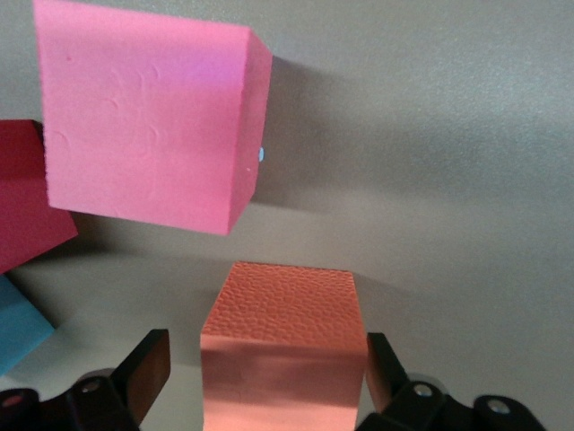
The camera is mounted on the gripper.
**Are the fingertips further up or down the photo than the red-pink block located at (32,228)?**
down

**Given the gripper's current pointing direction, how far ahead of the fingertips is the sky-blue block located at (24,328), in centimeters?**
2.2 centimeters

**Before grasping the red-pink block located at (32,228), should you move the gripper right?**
no

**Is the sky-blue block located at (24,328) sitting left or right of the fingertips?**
left

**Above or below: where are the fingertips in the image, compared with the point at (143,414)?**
above

